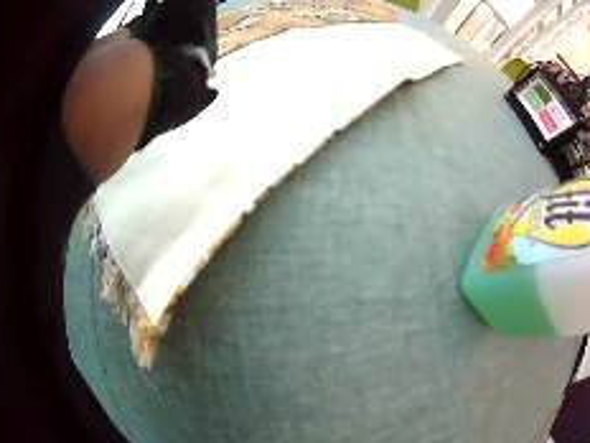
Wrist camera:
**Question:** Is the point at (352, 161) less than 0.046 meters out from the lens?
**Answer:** No

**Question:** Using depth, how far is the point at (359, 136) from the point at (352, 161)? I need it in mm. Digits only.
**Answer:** 21

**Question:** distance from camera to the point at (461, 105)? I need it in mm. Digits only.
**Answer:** 143

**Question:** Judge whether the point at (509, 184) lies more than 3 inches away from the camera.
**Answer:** Yes

